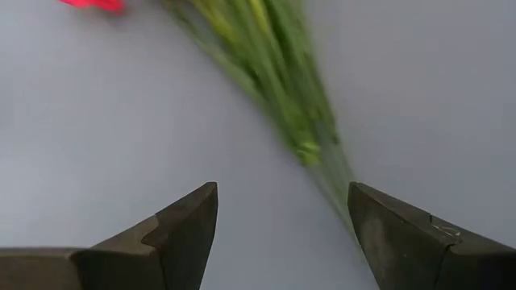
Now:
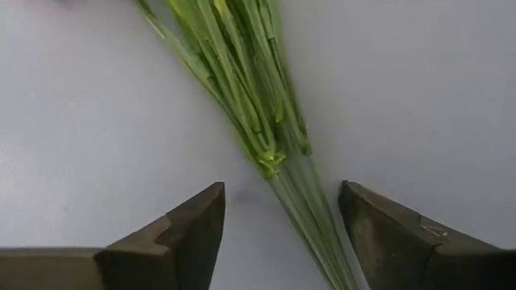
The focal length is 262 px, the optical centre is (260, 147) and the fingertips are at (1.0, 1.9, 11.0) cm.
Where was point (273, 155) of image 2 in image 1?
[310, 144]
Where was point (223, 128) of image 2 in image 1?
[264, 127]
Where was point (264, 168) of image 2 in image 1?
[303, 157]
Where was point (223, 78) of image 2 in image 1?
[269, 87]
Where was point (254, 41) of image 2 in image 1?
[292, 54]
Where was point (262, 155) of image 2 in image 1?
[300, 144]
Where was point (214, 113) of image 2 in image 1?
[256, 115]
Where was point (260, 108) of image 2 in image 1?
[295, 104]
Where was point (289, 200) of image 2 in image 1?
[328, 187]
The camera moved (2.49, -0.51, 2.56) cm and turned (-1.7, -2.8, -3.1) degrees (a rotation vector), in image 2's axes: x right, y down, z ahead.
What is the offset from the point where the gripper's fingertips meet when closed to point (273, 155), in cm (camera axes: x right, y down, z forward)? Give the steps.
Same point in image 1: (310, 144)
Lens distortion: small
Corrected for the turn = (310, 144) rotated by (1.7, 2.8, 3.1) degrees = (324, 139)
Disparity in x = 324 - 273 = 51 px
Pixels from centre = 324 - 260 = 64 px
Depth = (focal length * move right - pixels from centre * move ahead) / disparity = (262 * 2.49 - 64 * 2.56) / 51 = (652.38 - 163.84) / 51 = 488.54 / 51 = 9.6 cm
Right of the camera = (x - centre x) * depth / focal length = (273 - 260) * 9.6 / 262 = 0.5 cm
Down from the camera = (y - centre y) * depth / focal length = (155 - 147) * 9.6 / 262 = 0.3 cm
From the fingertips = (right, down, depth) - fingertips = (0.5, 0.3, 9.6) - (1.0, 1.9, 11.0) = (-0.5, -1.6, -1.4) cm
Between the fingers? no
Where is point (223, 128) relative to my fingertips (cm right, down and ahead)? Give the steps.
Same point in image 1: (264, 127)
Lens distortion: small
Corrected for the turn = (264, 127) rotated by (1.7, 2.8, 3.1) degrees = (278, 120)
Disparity in x = 278 - 223 = 55 px
Pixels from centre = 278 - 260 = 18 px
Depth = (focal length * move right - pixels from centre * move ahead) / disparity = (262 * 2.49 - 18 * 2.56) / 55 = (652.38 - 46.08) / 55 = 606.3 / 55 = 11.0 cm
Right of the camera = (x - centre x) * depth / focal length = (223 - 260) * 11.0 / 262 = -1.6 cm
Down from the camera = (y - centre y) * depth / focal length = (128 - 147) * 11.0 / 262 = -0.8 cm
From the fingertips = (right, down, depth) - fingertips = (-1.6, -0.8, 11.0) - (1.0, 1.9, 11.0) = (-2.6, -2.7, 0.0) cm
Between the fingers? no
